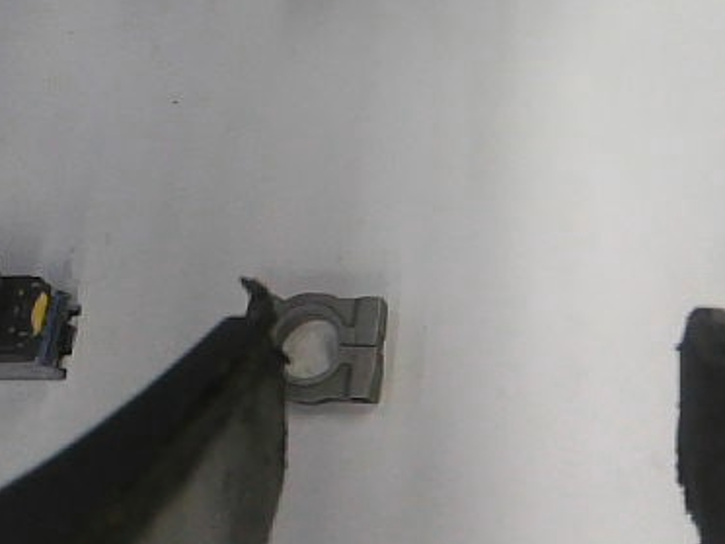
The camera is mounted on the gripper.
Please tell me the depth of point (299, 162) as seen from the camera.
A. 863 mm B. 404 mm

B. 404 mm

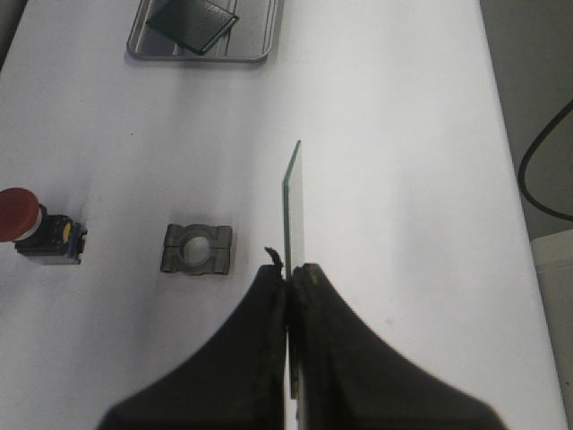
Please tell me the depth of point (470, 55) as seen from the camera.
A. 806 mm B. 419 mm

B. 419 mm

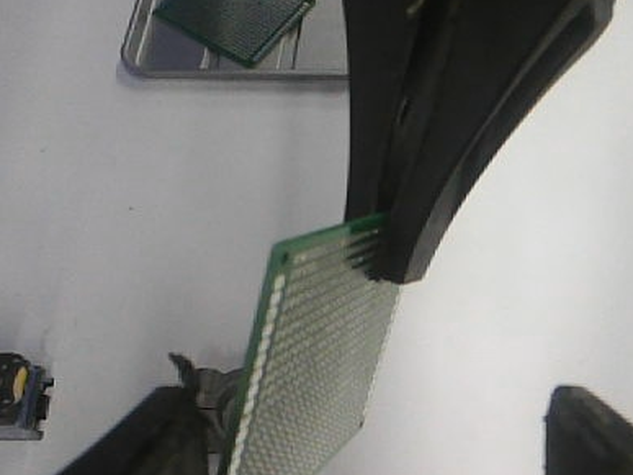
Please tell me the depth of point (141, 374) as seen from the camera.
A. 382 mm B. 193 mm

A. 382 mm

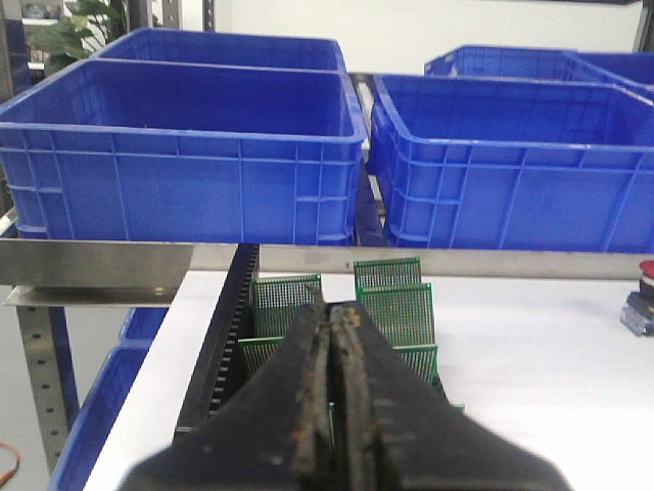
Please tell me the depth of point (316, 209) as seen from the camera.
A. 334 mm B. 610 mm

B. 610 mm

